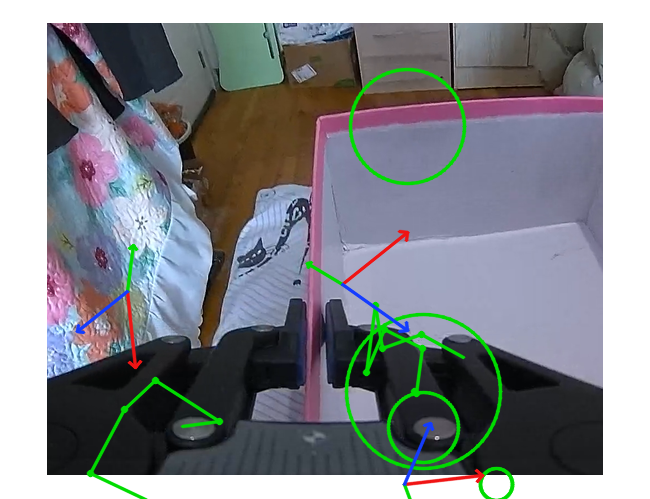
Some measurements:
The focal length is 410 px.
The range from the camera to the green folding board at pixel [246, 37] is 2.030 meters.
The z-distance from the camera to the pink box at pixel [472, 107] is 0.213 meters.
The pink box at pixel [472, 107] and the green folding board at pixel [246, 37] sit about 2.174 meters from each other.
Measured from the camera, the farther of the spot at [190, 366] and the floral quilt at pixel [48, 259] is the floral quilt at pixel [48, 259].
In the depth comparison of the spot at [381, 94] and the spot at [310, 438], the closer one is the spot at [310, 438].
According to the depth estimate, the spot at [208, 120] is 2.029 meters from the camera.
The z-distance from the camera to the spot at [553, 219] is 0.274 meters.
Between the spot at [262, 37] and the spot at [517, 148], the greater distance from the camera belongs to the spot at [262, 37].
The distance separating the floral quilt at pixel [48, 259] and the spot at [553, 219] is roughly 0.718 meters.
